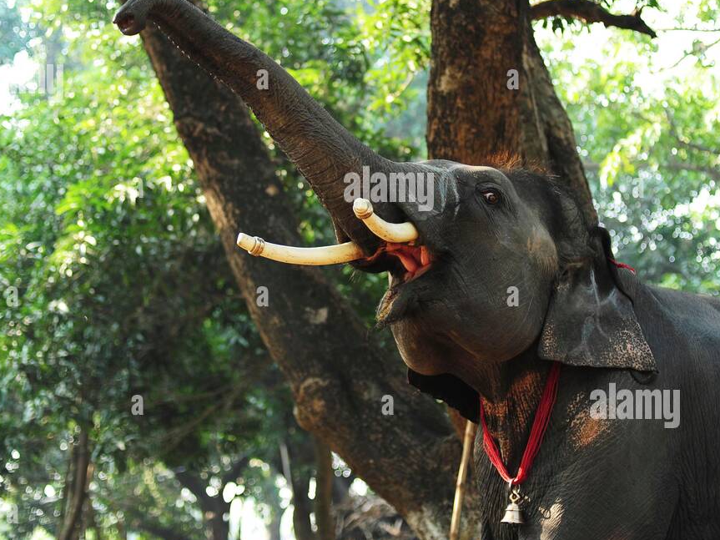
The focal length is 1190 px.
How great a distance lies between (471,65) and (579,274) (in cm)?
218

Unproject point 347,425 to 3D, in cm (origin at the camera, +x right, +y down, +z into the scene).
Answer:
(-8, 96, 736)

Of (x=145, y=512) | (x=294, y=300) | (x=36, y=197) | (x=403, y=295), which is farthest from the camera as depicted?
(x=145, y=512)

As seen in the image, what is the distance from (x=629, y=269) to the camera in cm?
420

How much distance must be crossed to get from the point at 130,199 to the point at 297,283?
394cm

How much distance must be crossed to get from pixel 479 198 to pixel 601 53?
49.0 ft

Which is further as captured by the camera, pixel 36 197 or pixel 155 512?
pixel 155 512

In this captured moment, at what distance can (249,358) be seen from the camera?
12.7 metres

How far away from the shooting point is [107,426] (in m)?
12.0

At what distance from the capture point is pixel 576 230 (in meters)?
3.96

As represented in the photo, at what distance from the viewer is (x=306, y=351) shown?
7400 millimetres

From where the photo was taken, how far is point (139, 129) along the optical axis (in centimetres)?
1193

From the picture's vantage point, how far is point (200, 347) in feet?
42.0

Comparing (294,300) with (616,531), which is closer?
(616,531)

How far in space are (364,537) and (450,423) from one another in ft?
28.7

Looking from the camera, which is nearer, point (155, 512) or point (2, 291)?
point (2, 291)

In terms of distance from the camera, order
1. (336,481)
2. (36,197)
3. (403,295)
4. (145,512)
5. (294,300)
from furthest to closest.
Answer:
(145,512) > (336,481) > (36,197) > (294,300) > (403,295)

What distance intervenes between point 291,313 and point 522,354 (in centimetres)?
372

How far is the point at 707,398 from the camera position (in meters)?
3.93

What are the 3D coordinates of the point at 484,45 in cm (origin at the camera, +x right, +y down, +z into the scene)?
(62, -111, 583)

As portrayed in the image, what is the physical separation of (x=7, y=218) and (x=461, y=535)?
8.98m

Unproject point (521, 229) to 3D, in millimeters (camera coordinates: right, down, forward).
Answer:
(509, -128, 3715)

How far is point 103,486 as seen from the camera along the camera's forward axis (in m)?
19.3
